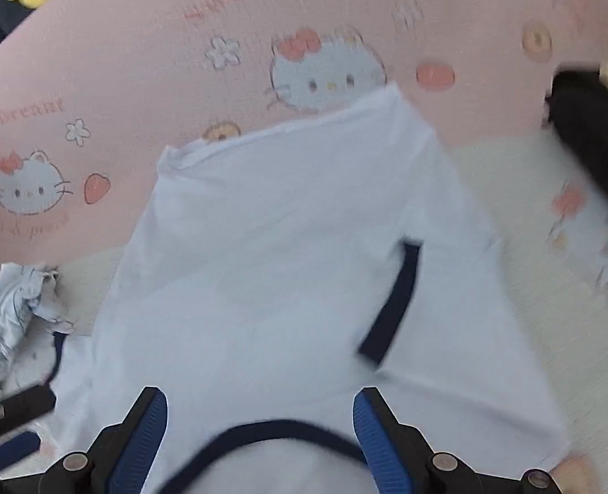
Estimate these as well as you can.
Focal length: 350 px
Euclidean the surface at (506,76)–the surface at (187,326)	58.1 cm
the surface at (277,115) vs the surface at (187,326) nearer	the surface at (187,326)
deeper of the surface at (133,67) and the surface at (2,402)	the surface at (133,67)
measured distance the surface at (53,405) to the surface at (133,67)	53.8 cm
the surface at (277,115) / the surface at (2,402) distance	49.2 cm
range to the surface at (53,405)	13.9 cm
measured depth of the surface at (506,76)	43.6 cm
